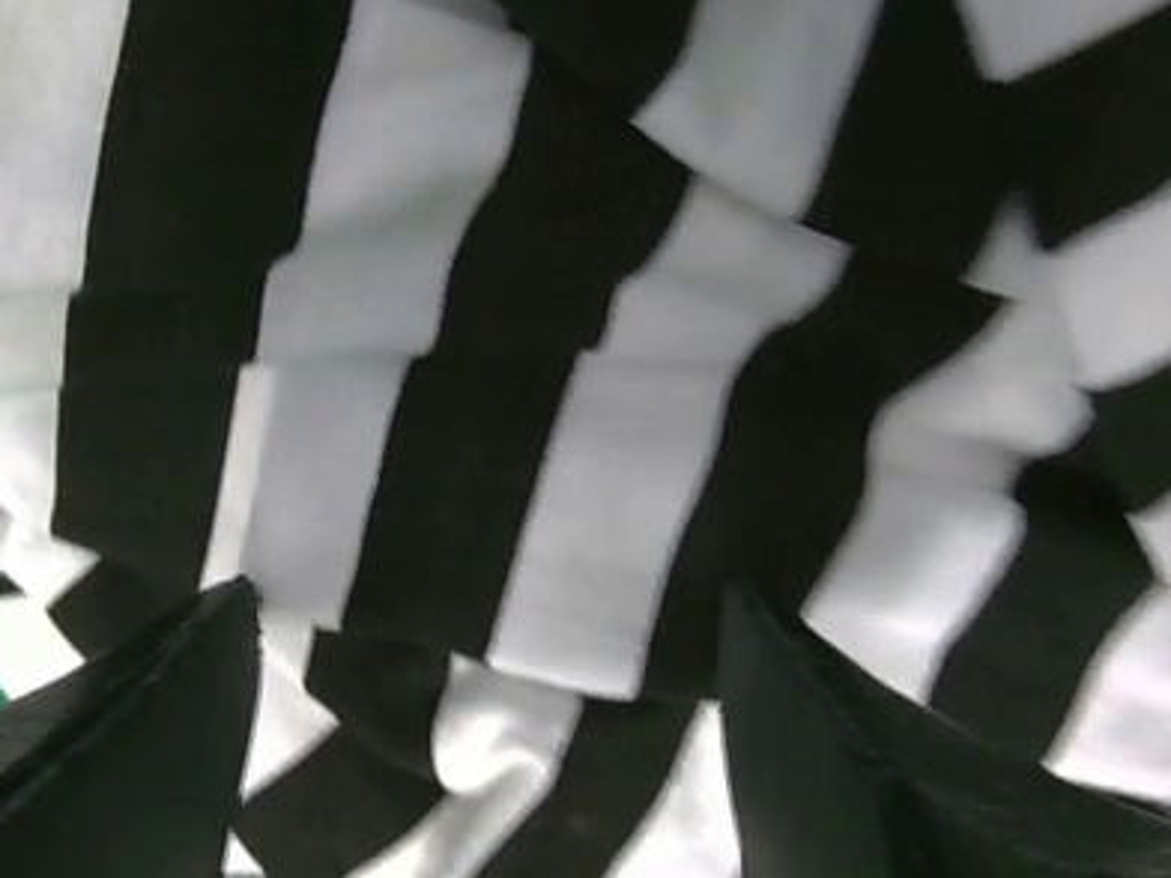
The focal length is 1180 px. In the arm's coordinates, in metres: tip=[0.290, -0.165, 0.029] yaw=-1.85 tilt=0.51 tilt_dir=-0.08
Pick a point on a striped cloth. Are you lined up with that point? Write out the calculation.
Striped cloth: pixel (497, 207)
Going straight down, the gripper lands at: (483, 614)
Gap right in the image ≈ 0.004 m
Gap up in the image ≈ 0.053 m
Image right, in the arm's axes = (cos(yaw), sin(yaw)) = (cos(-1.85), sin(-1.85)) = (-0.276, -0.961)
Image up, in the arm's axes = (-sin(yaw), cos(yaw)) = (0.961, -0.276)
Move = gap right × image right + gap up × image up = 0.004 × (-0.276, -0.961) + 0.053 × (0.961, -0.276) = (0.050, -0.018) m
Goal = tip + move = (0.290, -0.165) + (0.050, -0.018) = (0.340, -0.183) m
Distance to move = √(0.050² + (-0.018)²) = 0.053 m
Lined up (within 0.02 m)? 0.053 ≥ 0.02, so no
